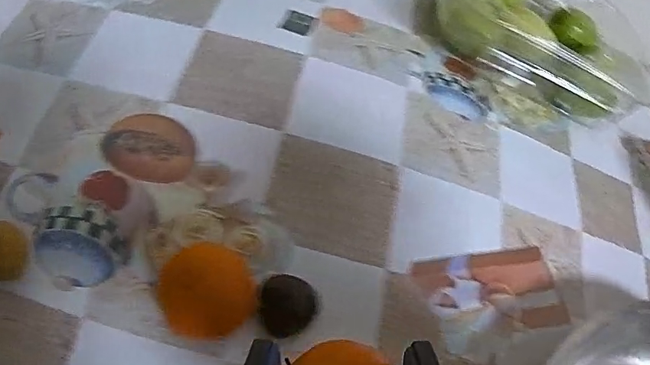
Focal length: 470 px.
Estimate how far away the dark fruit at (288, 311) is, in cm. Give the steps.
True size ≈ 2.7 cm
Edge pixels: (288, 274), (288, 338)
Size in the image = 338 − 274 = 64 px
Distance from the camera = focal length × true size ÷ size in the image = 470 × 2.7 ÷ 64 = 19.8 cm
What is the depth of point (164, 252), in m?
0.206
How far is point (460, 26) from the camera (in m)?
0.294
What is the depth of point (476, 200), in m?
0.264
